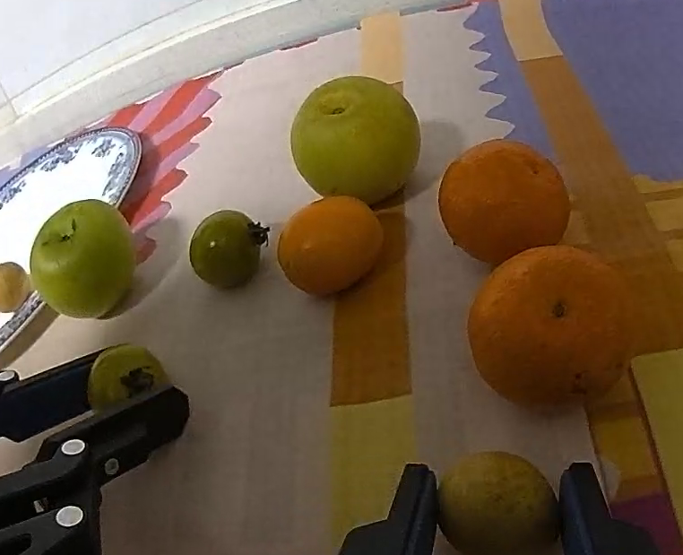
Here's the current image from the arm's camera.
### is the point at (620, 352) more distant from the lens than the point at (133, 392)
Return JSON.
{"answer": false}

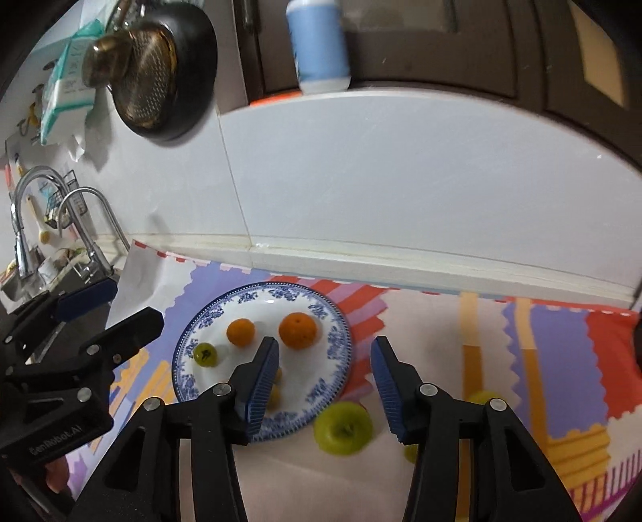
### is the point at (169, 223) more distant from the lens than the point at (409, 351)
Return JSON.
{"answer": true}

